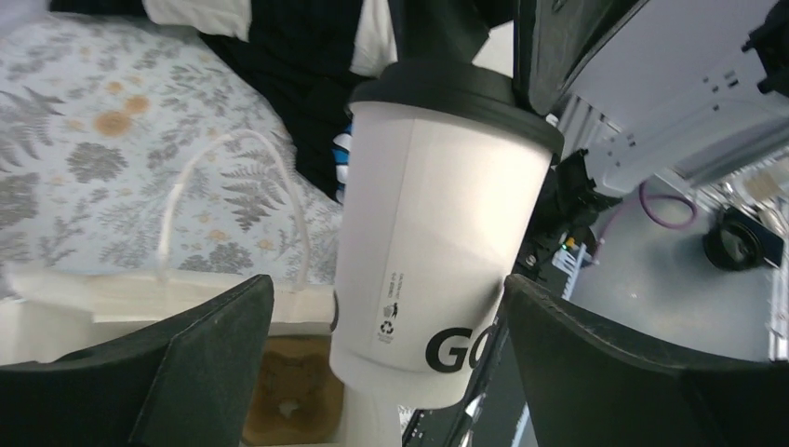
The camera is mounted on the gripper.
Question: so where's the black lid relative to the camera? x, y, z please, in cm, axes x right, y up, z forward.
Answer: 2.0, 4.5, 13.0

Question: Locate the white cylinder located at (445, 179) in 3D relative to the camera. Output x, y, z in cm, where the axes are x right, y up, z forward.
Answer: 1.6, 1.6, 13.3

